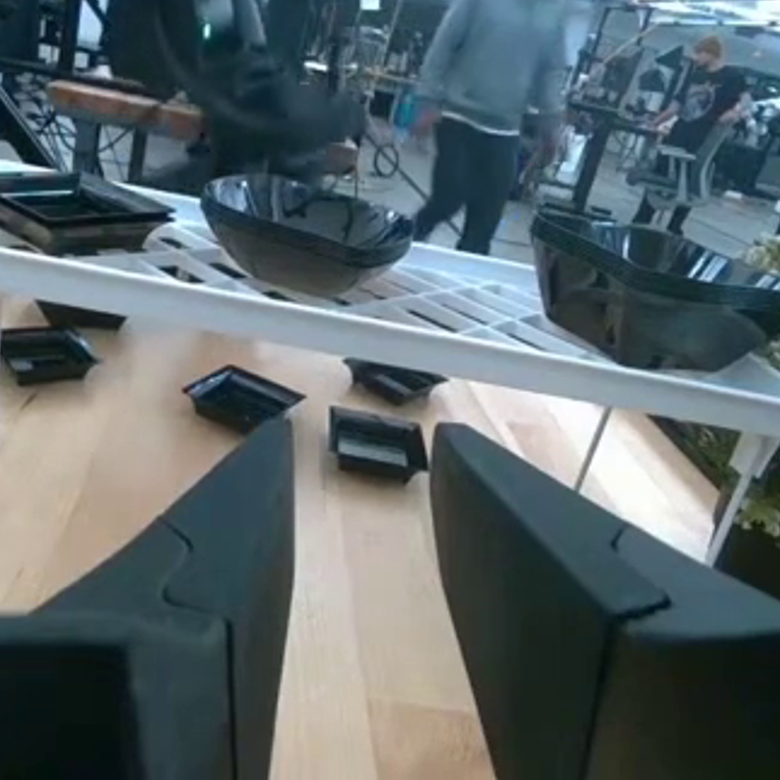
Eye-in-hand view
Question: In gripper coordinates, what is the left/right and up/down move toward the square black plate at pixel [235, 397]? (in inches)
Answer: Left 1.8 inches, down 6.1 inches.

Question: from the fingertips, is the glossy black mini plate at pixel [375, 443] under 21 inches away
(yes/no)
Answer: Yes.

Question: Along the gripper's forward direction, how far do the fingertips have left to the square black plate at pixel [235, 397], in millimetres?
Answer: 375 millimetres.

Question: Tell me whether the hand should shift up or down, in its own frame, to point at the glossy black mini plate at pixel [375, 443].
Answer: Down.

